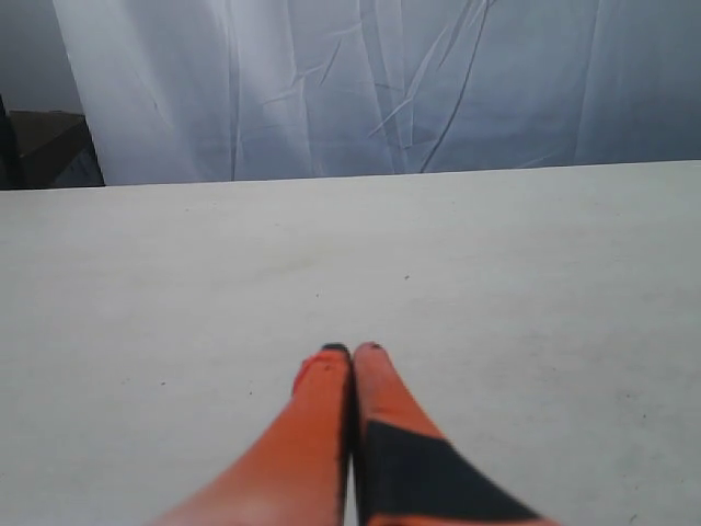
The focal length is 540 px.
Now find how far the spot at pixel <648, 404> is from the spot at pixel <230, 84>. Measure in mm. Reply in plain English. About 645 millimeters.
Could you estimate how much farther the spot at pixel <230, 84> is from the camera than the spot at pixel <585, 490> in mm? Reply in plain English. Just about 468 millimeters.
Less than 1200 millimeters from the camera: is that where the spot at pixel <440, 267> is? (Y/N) Y
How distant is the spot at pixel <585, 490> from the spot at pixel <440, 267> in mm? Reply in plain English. Estimated: 236 millimeters.
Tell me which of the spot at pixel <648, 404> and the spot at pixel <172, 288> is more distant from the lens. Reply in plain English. The spot at pixel <172, 288>, by depth.
